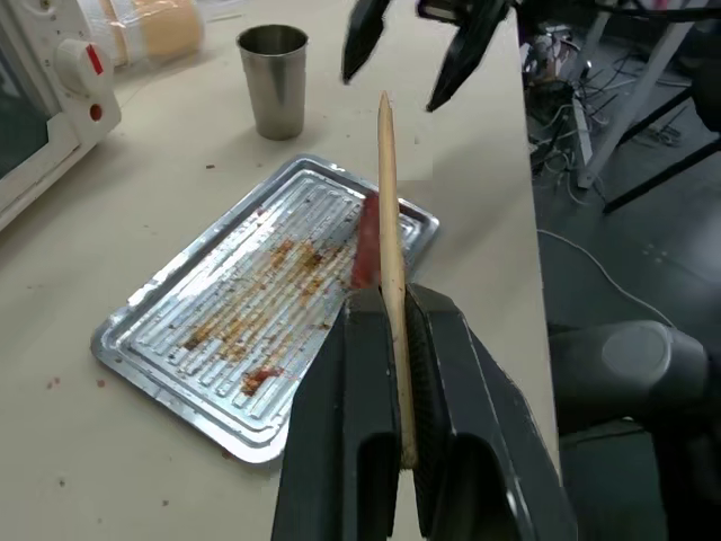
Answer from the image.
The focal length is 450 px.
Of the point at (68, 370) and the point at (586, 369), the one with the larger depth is the point at (586, 369).
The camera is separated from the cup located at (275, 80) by 36.5 cm.
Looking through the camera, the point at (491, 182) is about 36.8 cm away.
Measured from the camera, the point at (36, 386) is 24.6 cm away.
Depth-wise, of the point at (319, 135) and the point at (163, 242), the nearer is the point at (163, 242).
